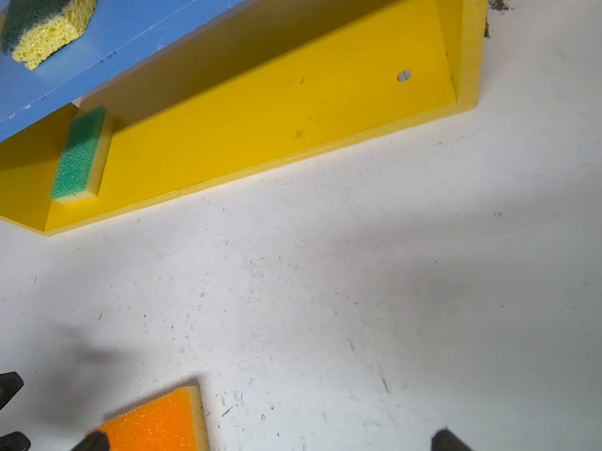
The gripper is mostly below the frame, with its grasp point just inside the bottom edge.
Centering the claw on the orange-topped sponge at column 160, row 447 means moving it 8 centimeters to the left and 14 centimeters down.
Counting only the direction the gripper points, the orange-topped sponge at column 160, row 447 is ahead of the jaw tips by 10 centimeters.
